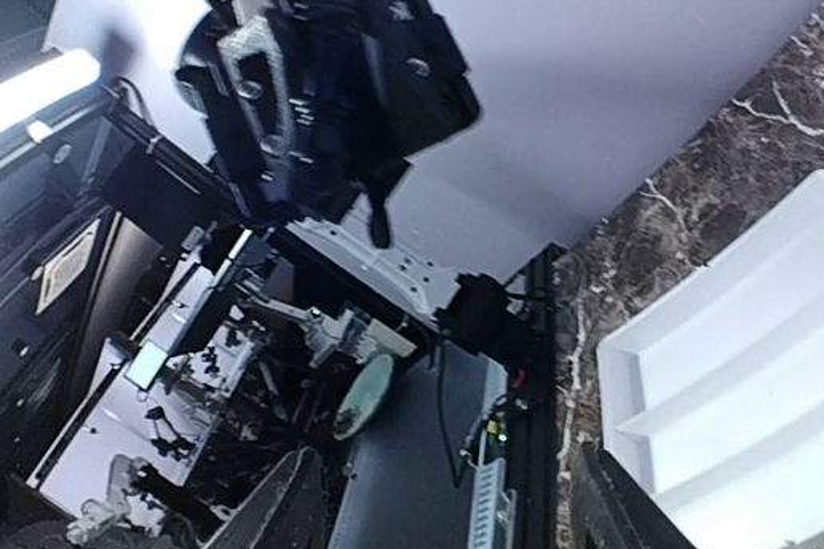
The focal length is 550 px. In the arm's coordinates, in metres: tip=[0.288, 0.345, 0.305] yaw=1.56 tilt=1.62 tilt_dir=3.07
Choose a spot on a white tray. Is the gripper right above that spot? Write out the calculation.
White tray: at (788, 394)
Where the gripper would land: below the image
Offset right in the image ≈ 0.031 m
Offset up in the image ≈ 0.187 m
Image right, in the arm's axes = (cos(yaw), sin(yaw)) = (cos(1.56), sin(1.56)) = (0.011, 1.000)
Image up, in the arm's axes = (-sin(yaw), cos(yaw)) = (-1.000, 0.011)
Move = offset right · image right + offset up · image up = 0.031 · (0.011, 1.000) + 0.187 · (-1.000, 0.011) = (-0.187, 0.033) m
New position = tip + move = (0.288, 0.345) + (-0.187, 0.033) = (0.101, 0.378) m
Distance to move = √((-0.187)² + 0.033²) = 0.190 m
Lined up (within 0.02 m)? 0.190 ≥ 0.02, so no
